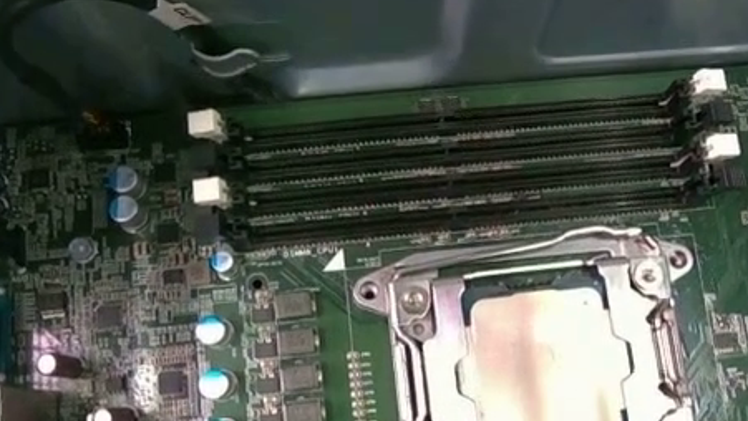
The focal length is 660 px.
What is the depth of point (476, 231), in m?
0.198
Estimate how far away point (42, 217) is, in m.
0.192
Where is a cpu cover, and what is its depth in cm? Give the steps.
Location: (435, 382)
Opposite edges: (399, 393), (680, 348)
Apparent size = √((680 - 399)² + (393 - 348)²) = 285 px
Real size ≈ 8.3 cm
Distance = focal length × real size / apparent size = 660 × 8.3 / 285 = 19.2 cm
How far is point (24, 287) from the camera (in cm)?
18.8
